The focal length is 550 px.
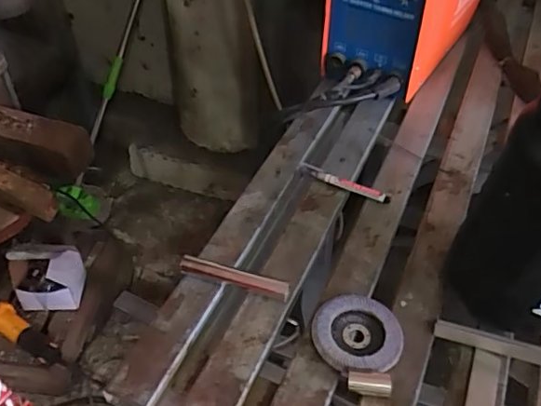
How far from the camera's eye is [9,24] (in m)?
1.668

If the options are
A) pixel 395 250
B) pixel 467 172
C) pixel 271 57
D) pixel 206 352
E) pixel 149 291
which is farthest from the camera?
pixel 149 291

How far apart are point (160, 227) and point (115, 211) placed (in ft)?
0.512

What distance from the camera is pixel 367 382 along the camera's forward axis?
1.665 ft

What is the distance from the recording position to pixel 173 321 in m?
0.570

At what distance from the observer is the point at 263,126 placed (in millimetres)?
1550

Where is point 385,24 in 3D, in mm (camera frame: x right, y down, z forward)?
(164, -255, 783)

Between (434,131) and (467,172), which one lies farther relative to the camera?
(434,131)

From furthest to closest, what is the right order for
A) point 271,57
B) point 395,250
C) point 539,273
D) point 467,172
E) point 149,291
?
point 149,291 → point 271,57 → point 467,172 → point 395,250 → point 539,273

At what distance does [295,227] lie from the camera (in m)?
0.665

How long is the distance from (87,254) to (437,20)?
114.2 cm

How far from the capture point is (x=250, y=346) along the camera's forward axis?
0.550 metres

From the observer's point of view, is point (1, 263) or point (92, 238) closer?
point (1, 263)

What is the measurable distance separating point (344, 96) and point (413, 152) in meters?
0.139

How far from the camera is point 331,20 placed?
82.7cm

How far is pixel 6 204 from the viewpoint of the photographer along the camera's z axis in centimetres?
102.2

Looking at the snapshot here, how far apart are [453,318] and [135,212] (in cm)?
129.1

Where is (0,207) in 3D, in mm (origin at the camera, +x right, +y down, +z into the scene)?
(-504, 8, 1031)

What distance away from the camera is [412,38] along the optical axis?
772 mm

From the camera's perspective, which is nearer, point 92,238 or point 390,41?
point 390,41

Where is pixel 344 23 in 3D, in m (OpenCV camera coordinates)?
(0.110, -0.267, 0.818)

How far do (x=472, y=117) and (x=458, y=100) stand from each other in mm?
64

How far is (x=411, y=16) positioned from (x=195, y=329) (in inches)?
19.95
